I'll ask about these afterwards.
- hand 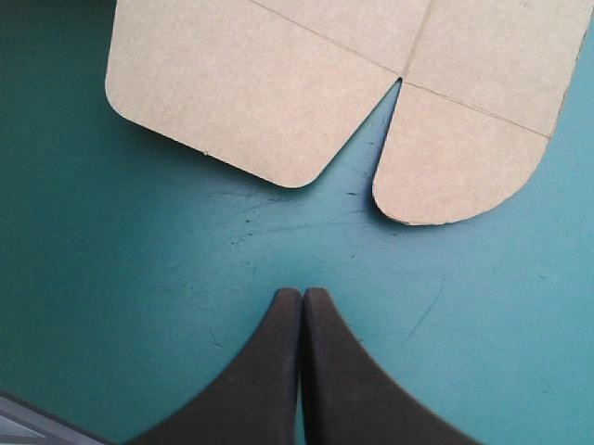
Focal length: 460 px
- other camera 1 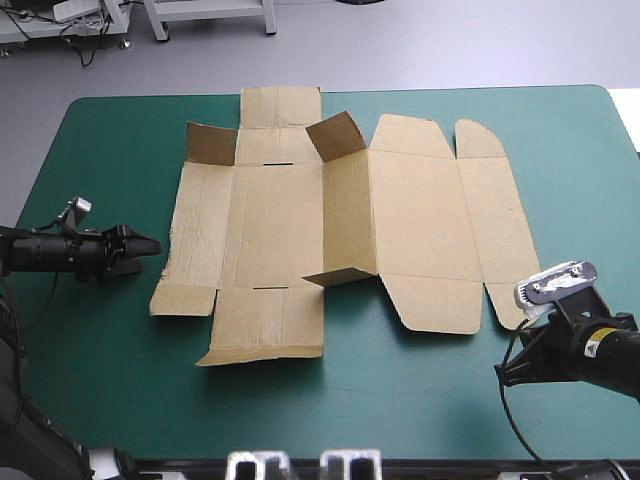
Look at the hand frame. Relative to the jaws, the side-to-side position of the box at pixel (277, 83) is 1.3 cm left.
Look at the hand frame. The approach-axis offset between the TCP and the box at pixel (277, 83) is 18.4 cm.
